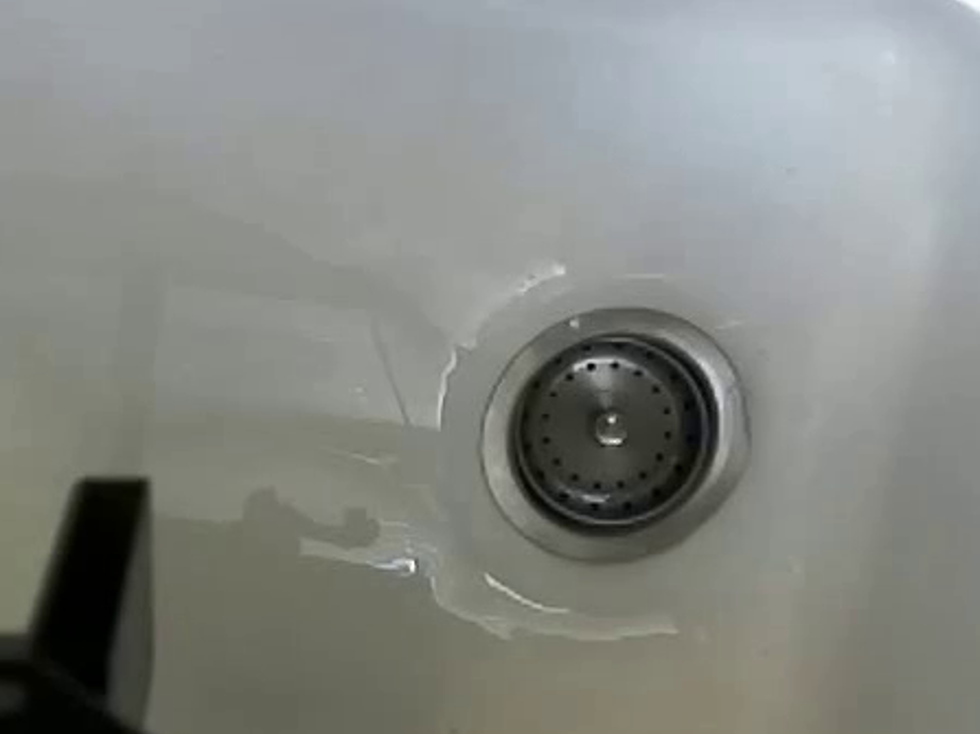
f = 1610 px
**Question:** open gripper how much for the round steel drain? Round it. Reply in plain English.
**Answer:** The true width of the round steel drain is 11 centimetres.

**Question:** How far into the scene is the round steel drain, counting from the camera? Round it. Reply in plain English.
**Answer:** The round steel drain appears at a camera distance of 67 centimetres.

